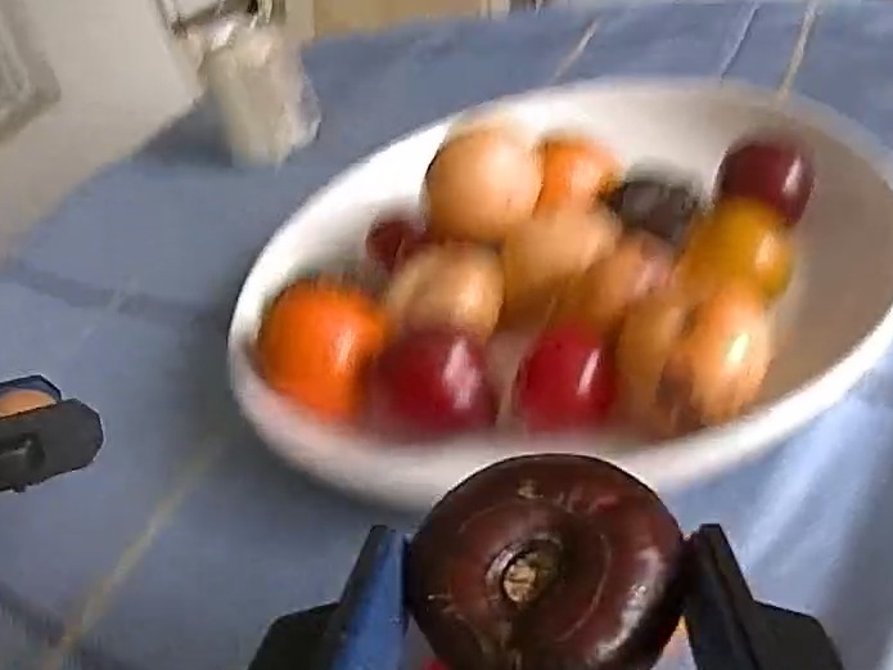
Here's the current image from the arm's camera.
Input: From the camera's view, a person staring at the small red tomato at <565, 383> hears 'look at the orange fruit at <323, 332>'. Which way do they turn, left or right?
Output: left
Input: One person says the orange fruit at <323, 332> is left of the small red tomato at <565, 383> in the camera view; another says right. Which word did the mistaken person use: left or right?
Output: right
